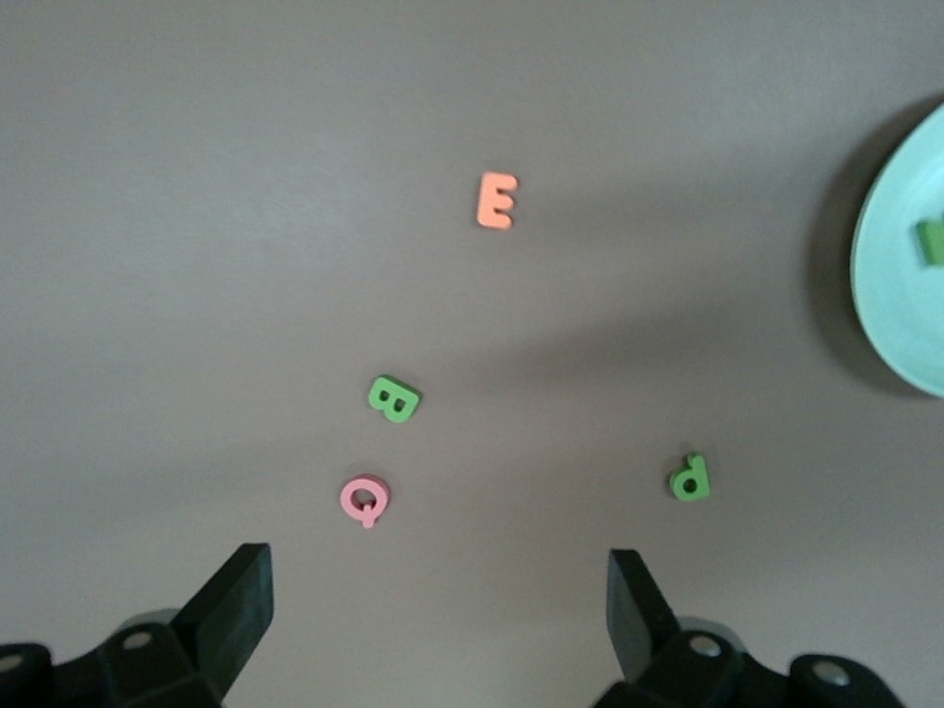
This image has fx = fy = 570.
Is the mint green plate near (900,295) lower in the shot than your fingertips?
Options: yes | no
no
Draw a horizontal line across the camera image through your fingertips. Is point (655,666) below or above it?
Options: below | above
below
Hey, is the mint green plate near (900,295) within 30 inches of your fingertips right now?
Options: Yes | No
Yes
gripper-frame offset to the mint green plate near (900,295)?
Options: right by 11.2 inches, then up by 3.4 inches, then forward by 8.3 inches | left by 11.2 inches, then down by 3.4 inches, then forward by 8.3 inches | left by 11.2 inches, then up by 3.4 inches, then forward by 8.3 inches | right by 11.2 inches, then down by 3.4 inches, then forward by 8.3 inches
right by 11.2 inches, then up by 3.4 inches, then forward by 8.3 inches
